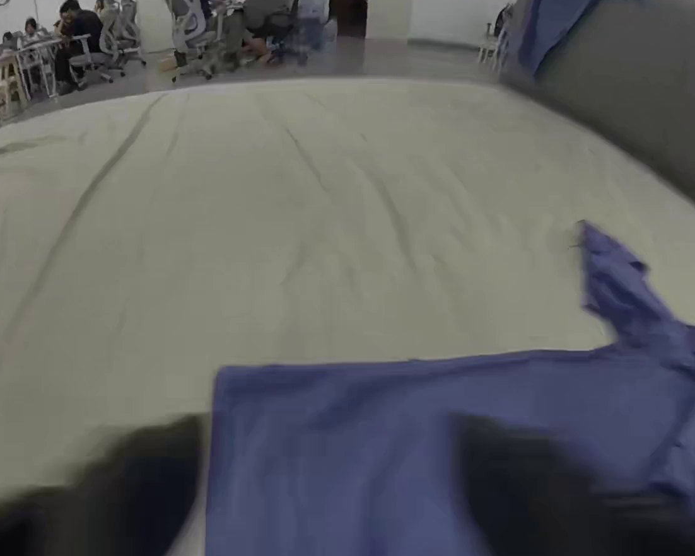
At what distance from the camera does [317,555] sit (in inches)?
6.87

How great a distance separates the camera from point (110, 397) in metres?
0.239

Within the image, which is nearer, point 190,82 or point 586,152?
point 586,152

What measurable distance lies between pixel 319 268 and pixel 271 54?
162.99 inches

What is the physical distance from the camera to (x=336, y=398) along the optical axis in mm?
257

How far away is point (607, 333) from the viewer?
12.36 inches

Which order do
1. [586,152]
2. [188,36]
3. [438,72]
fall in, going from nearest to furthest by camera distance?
[586,152] < [188,36] < [438,72]

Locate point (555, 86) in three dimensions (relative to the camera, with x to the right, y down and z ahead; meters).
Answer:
(0.696, -0.614, 0.946)

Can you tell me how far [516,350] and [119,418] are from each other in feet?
1.103

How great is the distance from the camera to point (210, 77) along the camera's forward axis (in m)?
3.056

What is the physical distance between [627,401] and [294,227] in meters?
0.394

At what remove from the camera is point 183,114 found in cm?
72.1

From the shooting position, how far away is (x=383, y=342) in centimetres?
30.2

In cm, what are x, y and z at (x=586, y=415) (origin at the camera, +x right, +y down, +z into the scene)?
(19.8, 11.6, 24.2)

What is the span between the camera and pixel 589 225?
45.6 cm

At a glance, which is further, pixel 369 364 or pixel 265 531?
pixel 369 364

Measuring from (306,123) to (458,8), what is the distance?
771.9 cm

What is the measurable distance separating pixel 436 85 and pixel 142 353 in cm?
113.1

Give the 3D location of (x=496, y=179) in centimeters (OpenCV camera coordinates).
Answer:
(24.5, -15.7, 54.3)

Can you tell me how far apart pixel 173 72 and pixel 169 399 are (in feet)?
14.085

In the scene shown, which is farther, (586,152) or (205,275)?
(586,152)

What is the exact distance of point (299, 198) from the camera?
463 millimetres

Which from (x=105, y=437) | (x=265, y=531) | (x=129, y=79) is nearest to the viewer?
(x=265, y=531)
